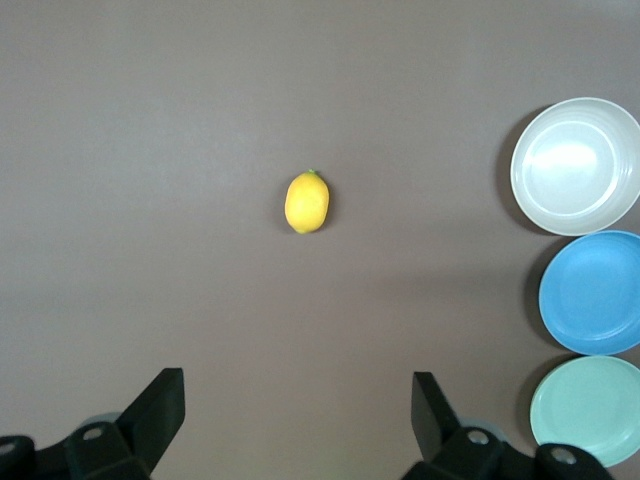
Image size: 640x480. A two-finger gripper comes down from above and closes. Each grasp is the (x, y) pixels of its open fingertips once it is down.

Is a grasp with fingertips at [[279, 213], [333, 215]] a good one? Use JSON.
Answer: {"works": true}

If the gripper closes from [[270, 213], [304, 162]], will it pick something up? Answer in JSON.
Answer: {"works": false, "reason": "slips"}

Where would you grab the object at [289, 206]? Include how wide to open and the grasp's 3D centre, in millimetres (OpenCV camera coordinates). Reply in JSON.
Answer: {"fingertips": [[279, 202], [334, 202]], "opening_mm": 82, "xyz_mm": [-24, -62, 573]}

